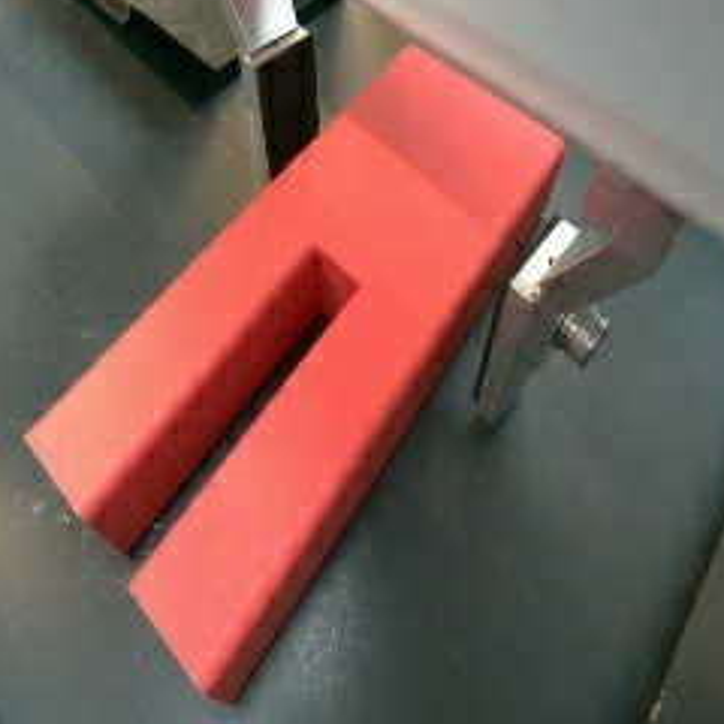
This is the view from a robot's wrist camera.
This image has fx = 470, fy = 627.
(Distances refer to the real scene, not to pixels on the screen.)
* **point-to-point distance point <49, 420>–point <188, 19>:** 15.3 centimeters
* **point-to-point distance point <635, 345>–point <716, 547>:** 5.0 centimeters
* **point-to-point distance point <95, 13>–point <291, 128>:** 12.9 centimeters
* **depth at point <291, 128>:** 16.1 centimeters
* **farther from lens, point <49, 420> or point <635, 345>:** Point <635, 345>
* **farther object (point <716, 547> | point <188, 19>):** Point <188, 19>
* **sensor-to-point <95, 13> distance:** 21.6 centimeters
